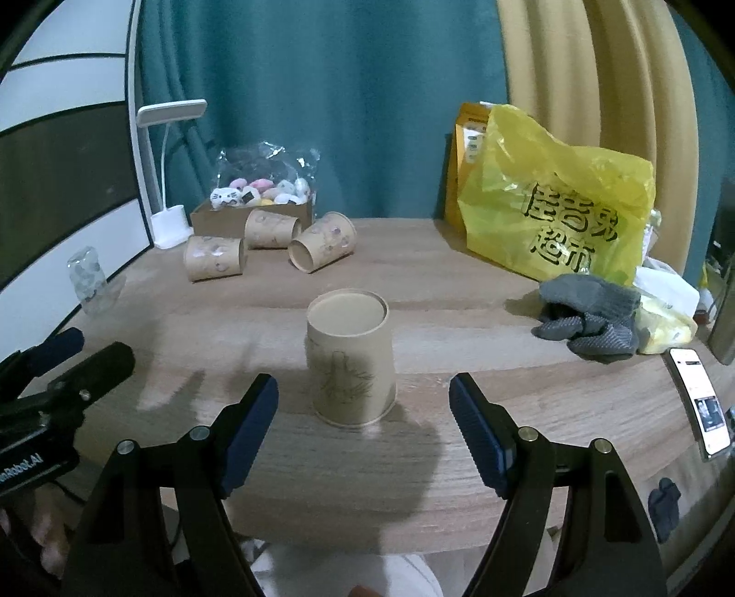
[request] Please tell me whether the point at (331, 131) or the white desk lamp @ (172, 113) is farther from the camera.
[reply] the point at (331, 131)
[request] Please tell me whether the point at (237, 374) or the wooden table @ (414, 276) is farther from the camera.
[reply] the wooden table @ (414, 276)
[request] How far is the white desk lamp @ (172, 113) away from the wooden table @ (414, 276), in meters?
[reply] approximately 0.556 m
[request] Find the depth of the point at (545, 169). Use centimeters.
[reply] approximately 32.0 cm
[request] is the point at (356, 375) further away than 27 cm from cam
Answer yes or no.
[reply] no
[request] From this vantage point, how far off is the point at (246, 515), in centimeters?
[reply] approximately 13.2 cm
